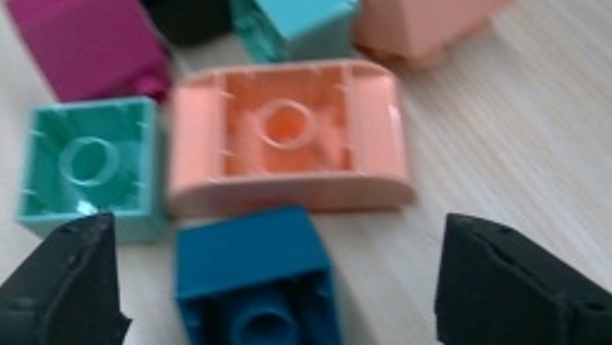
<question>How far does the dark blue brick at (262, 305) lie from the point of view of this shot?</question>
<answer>approximately 0.106 meters</answer>
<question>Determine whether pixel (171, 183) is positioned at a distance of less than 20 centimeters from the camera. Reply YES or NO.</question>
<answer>YES</answer>
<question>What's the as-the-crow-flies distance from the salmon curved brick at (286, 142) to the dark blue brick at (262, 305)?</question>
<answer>approximately 0.043 meters</answer>
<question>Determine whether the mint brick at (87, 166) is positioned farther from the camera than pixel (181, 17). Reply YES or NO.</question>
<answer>NO</answer>
